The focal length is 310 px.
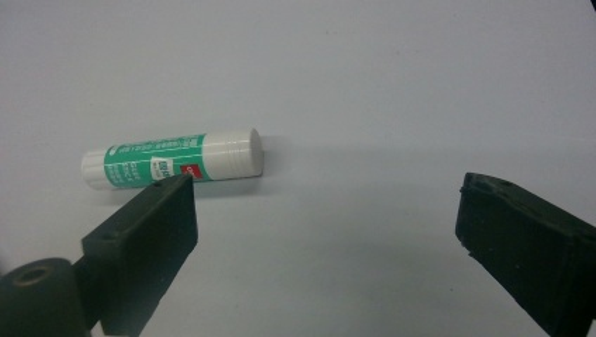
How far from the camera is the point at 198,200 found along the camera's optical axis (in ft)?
0.555

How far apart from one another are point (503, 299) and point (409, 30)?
0.164m

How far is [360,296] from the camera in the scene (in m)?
0.134

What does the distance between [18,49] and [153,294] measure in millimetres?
320

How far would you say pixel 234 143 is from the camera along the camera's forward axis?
6.00 inches

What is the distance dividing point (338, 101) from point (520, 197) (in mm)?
123

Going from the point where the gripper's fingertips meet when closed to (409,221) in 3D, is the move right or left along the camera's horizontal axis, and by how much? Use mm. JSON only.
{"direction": "right", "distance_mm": 45}

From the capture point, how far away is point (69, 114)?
219 mm

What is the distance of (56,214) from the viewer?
181mm

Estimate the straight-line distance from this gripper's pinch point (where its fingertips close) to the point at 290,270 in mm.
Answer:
54

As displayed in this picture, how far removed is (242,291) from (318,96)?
118 millimetres

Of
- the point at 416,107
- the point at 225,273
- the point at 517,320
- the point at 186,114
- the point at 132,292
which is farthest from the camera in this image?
the point at 186,114

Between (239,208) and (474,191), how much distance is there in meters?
0.113

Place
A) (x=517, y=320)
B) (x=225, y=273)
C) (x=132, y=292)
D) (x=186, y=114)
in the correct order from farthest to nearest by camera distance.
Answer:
(x=186, y=114) → (x=225, y=273) → (x=517, y=320) → (x=132, y=292)

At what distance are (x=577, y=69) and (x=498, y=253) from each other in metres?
0.155

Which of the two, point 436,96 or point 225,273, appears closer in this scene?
point 225,273

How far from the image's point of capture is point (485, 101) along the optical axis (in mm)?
166

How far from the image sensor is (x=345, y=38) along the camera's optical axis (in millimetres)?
207

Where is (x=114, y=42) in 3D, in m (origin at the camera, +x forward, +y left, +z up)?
(0.251, 0.151, 0.104)

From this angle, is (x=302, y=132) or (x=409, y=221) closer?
(x=409, y=221)

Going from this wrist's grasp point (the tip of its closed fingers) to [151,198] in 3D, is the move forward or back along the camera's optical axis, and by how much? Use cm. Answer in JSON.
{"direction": "back", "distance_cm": 3.4}

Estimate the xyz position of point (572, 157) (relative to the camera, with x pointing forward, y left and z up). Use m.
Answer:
(0.144, -0.131, 0.005)

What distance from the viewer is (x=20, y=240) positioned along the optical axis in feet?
0.579

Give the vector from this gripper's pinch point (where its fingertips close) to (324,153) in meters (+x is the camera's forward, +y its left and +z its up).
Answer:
(0.057, -0.006, 0.014)

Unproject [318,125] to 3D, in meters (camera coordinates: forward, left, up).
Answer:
(0.179, -0.012, 0.025)

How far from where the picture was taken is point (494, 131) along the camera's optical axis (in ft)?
0.517

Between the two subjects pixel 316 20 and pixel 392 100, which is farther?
pixel 316 20
